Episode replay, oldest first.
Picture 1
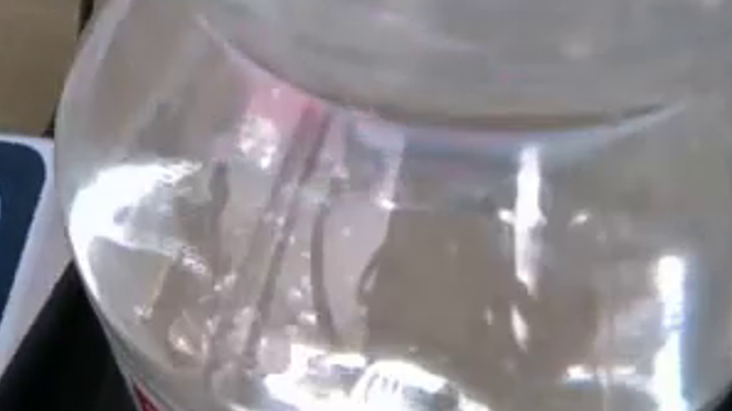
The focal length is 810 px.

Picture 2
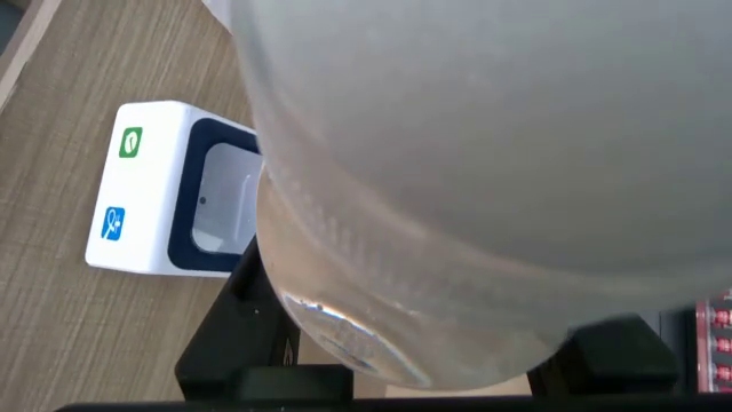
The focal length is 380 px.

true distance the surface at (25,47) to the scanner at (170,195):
10 cm
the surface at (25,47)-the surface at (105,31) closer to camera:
the surface at (25,47)
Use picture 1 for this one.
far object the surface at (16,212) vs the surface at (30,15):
the surface at (30,15)
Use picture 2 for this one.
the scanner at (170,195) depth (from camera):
18 cm
